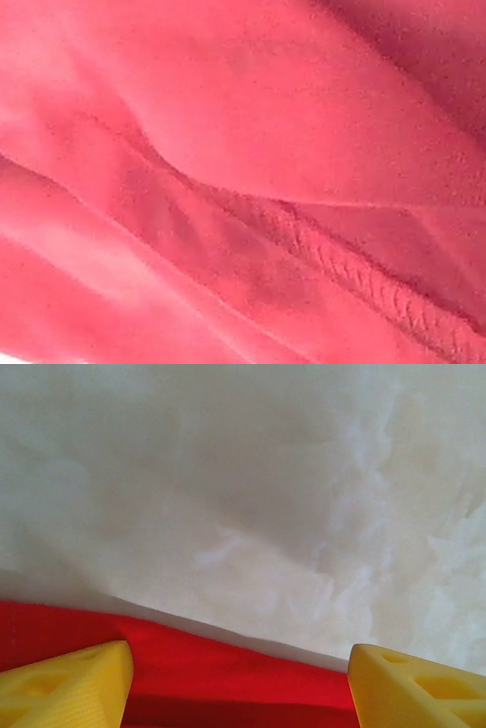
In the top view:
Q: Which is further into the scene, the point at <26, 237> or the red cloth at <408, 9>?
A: point at <26, 237>
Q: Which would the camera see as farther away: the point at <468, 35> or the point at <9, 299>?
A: point at <9, 299>
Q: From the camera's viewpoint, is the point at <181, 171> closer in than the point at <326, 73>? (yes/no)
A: no
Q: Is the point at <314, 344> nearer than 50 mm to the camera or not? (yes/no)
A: no
